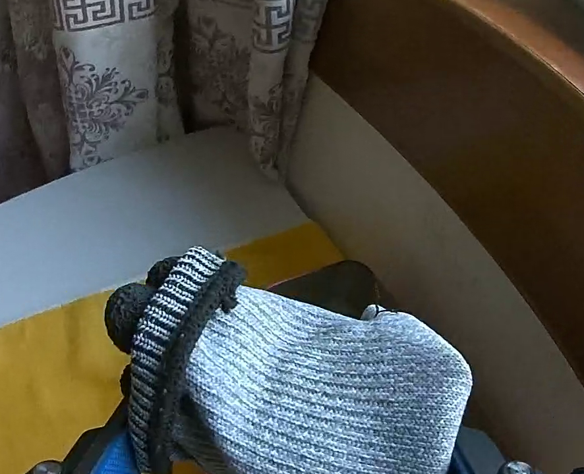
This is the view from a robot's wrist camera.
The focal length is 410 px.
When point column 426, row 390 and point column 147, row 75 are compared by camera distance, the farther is point column 147, row 75.
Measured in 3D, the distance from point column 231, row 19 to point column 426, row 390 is 34 cm.
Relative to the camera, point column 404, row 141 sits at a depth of 26 cm.
